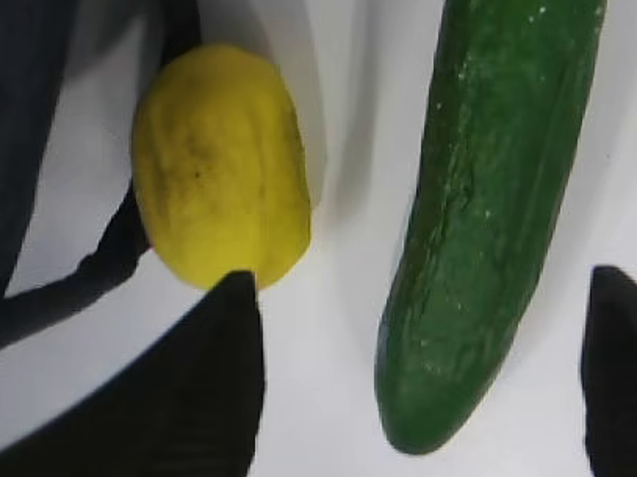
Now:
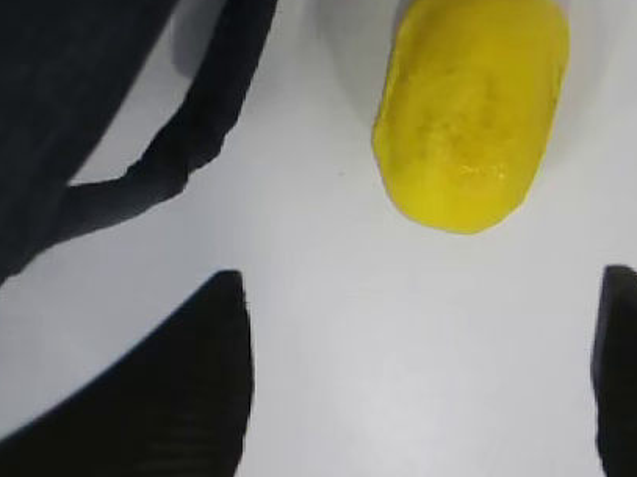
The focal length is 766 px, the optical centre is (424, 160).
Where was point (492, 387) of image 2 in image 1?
[492, 408]
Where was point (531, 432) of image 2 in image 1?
[534, 454]
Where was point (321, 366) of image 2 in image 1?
[338, 382]
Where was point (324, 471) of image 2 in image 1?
out of view
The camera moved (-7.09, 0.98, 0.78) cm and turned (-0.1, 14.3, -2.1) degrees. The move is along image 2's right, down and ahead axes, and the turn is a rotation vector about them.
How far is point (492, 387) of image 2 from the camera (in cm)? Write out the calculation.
In image 1: (492, 408)
Lens distortion: small
Corrected for the turn = (492, 408) rotated by (0.1, -14.3, 2.1) degrees = (290, 408)
Disparity in x = 290 − 492 = -202 px
Pixels from centre = 290 − 424 = -134 px
Depth = (focal length × move right − pixels from centre × move ahead) ÷ disparity = (766 × (-7.09) − (-134) × 0.78) ÷ (-202) = (-5430.94 − (-104.52)) ÷ (-202) = -5326.42 ÷ (-202) = 26.4 cm
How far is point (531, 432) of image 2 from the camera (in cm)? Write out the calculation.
In image 1: (534, 454)
Lens distortion: small
Corrected for the turn = (534, 454) rotated by (0.1, -14.3, 2.1) degrees = (331, 452)
Disparity in x = 331 − 531 = -200 px
Pixels from centre = 331 − 424 = -93 px
Depth = (focal length × move right − pixels from centre × move ahead) ÷ disparity = (766 × (-7.09) − (-93) × 0.78) ÷ (-200) = (-5430.94 − (-72.54)) ÷ (-200) = -5358.4 ÷ (-200) = 26.8 cm
